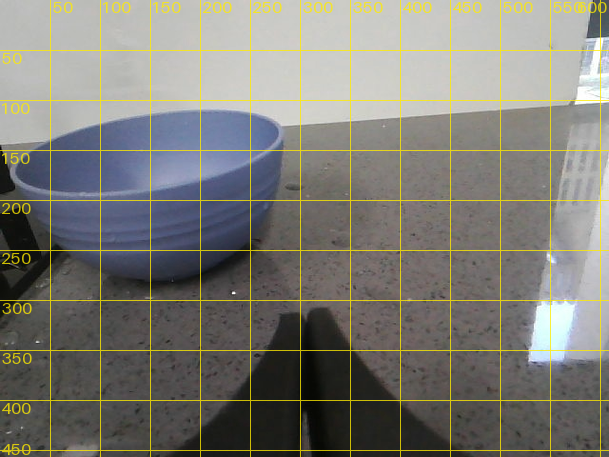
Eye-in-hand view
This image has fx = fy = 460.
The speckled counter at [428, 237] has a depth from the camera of 11.8 in.
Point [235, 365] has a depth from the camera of 8.3 in.
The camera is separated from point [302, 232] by 12.4 in.
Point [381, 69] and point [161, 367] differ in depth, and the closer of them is point [161, 367].
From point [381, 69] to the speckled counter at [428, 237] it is 12.3 in.
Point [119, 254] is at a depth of 8.9 in.
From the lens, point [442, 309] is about 9.2 in away.
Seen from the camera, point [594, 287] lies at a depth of 9.6 in.
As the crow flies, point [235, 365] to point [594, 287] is 7.4 in.
